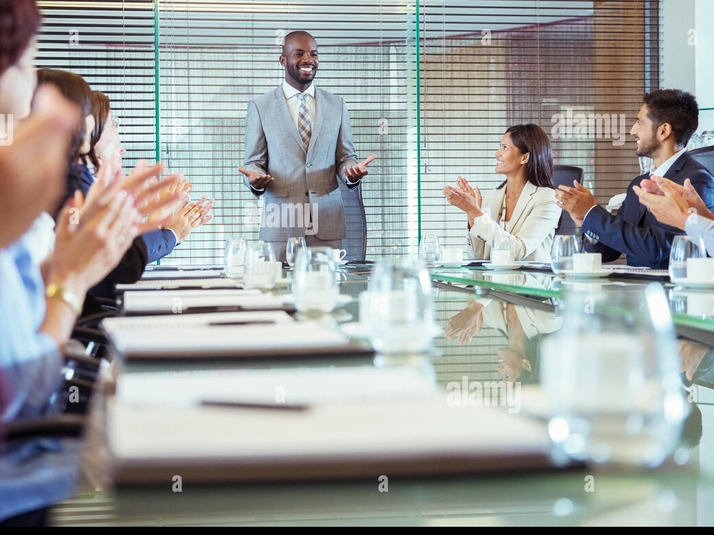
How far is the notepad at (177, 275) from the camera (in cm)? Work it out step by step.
Edges: (142, 274), (223, 274)
Actual size across the view ≈ 27.9 cm
Apparent size = 223 − 142 = 81 px
Focal length ≈ 800 px
Depth = focal length × actual size ÷ apparent size = 800 × 27.9 ÷ 81 = 275.6 cm
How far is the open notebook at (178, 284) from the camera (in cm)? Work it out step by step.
Edges: (115, 286), (240, 282)
Actual size across the view ≈ 34.6 cm
Apparent size = √((240 − 115)² + (286 − 282)²) = 125 px
Depth = focal length × actual size ÷ apparent size = 800 × 34.6 ÷ 125 = 221.4 cm
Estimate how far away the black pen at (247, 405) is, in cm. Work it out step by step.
Edges: (199, 402), (309, 408)
Actual size across the view ≈ 10.0 cm
Apparent size = √((309 − 199)² + (408 − 402)²) = 110 px
Depth = focal length × actual size ÷ apparent size = 800 × 10.0 ÷ 110 = 72.7 cm
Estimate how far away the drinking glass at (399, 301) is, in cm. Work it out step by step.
Edges: (399, 261), (399, 353)
Actual size across the view ≈ 12.6 cm
Apparent size = 353 − 261 = 92 px
Depth = focal length × actual size ÷ apparent size = 800 × 12.6 ÷ 92 = 109.6 cm
